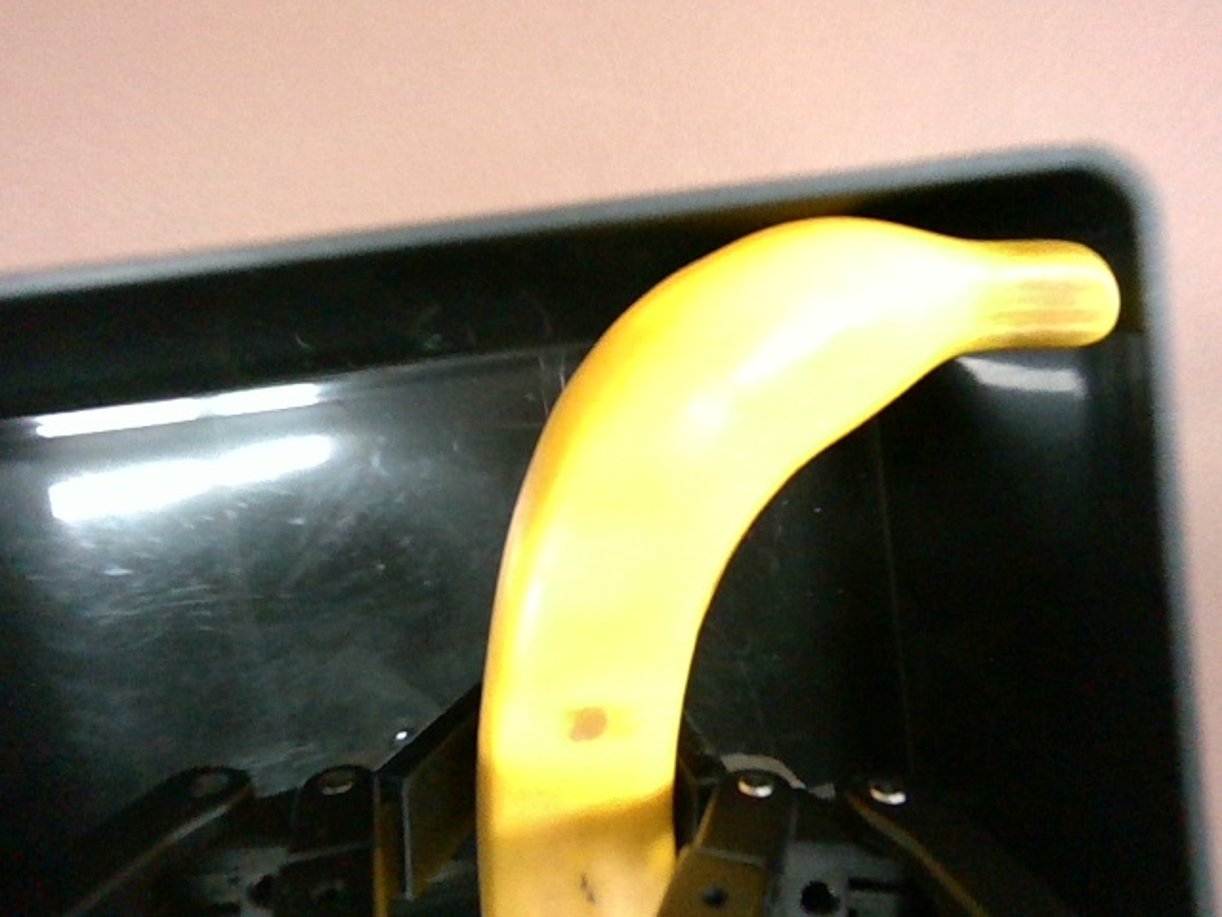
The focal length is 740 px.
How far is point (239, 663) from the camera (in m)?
0.210
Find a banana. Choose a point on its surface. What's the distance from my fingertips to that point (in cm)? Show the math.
Where the fingertips would meet: at (570, 746), depth ≈ 16.4 cm
Banana: at (778, 342), depth ≈ 10.8 cm
Ahead = object depth − fingertip depth = 10.8 − 16.4 = -5.6 cm
Right of the fingertips ≈ 3.4 cm
Down from the fingertips ≈ -8.0 cm
Straight-line distance = √(ahead² + right² + down²) = √((-5.6)² + 3.4² + (-8.0)²) = 10.3 cm
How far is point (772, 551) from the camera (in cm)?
21.8
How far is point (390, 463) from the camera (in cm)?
21.0
